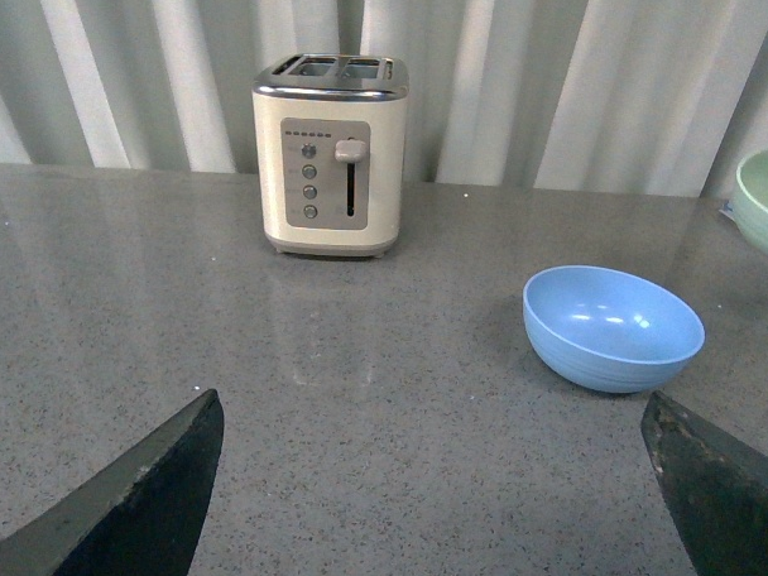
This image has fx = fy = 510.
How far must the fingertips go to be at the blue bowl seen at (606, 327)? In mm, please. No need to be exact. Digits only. 385
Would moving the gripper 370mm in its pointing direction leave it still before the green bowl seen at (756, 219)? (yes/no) no
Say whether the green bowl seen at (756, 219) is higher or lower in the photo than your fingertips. higher
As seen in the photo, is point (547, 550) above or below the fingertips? below
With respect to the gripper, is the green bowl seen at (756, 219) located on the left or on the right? right
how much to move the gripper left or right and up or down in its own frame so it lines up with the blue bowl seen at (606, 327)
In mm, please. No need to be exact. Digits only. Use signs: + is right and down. 188, 168
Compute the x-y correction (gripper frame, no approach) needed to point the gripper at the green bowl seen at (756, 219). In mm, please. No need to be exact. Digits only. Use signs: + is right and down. 259, 57
